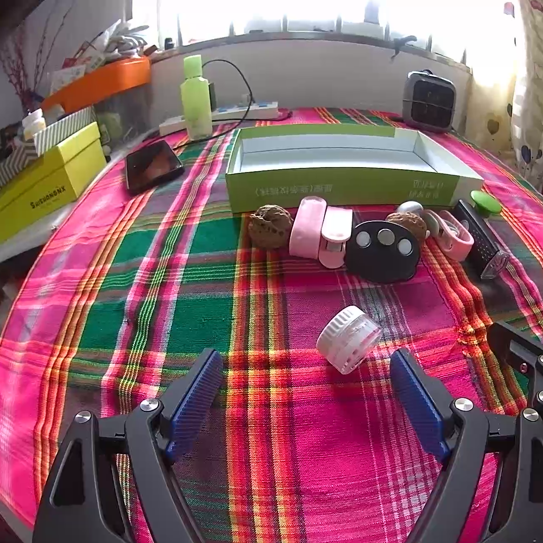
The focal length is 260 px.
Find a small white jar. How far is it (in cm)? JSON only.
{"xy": [348, 339], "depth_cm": 10.2}
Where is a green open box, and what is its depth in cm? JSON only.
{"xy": [348, 183], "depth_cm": 19.1}
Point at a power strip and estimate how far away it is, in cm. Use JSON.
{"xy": [230, 114], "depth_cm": 41.1}
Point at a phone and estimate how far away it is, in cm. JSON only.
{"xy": [152, 164], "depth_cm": 26.8}
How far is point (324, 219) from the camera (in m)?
0.159
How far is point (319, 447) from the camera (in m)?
0.094
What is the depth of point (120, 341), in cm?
12.4
